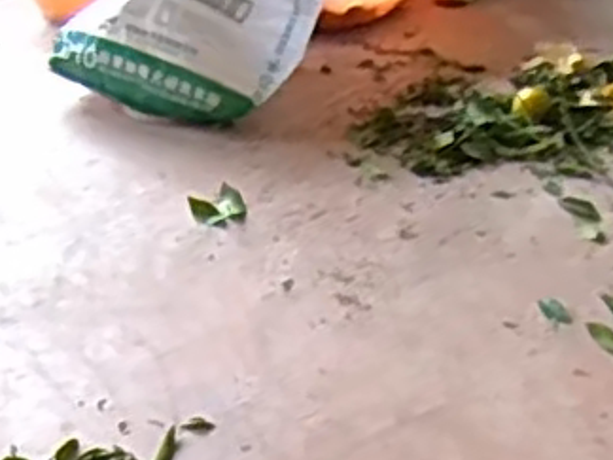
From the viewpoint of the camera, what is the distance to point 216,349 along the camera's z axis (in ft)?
4.081

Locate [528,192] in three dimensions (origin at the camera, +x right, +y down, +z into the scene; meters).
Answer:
(0.301, -0.051, 1.536)

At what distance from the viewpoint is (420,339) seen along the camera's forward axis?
1268 mm

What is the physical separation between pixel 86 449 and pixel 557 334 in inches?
21.36

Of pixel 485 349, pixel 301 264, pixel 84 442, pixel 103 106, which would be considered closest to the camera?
pixel 84 442

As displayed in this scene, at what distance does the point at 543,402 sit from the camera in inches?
46.85

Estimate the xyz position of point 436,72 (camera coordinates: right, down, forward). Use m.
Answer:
(0.214, -0.261, 1.862)

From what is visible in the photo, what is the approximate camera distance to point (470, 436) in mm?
1127

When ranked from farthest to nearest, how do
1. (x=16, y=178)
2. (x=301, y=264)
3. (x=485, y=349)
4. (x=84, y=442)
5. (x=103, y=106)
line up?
(x=103, y=106)
(x=16, y=178)
(x=301, y=264)
(x=485, y=349)
(x=84, y=442)

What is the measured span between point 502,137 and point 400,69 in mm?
302

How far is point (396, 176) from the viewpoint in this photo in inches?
62.10

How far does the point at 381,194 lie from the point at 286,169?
0.481 feet

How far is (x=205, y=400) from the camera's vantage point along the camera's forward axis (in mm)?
1163

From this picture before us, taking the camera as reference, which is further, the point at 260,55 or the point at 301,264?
the point at 260,55

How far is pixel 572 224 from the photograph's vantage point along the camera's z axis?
4.801 feet

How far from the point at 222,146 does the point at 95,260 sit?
35.1 centimetres

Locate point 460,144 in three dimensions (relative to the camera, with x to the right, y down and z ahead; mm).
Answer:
(221, -123, 1619)

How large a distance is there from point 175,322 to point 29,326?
0.566 ft

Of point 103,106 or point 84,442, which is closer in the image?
point 84,442

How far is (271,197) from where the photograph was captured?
60.36 inches

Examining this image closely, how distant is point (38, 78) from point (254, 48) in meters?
0.397

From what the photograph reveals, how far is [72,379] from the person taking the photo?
1196 mm

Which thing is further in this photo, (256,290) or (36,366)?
(256,290)
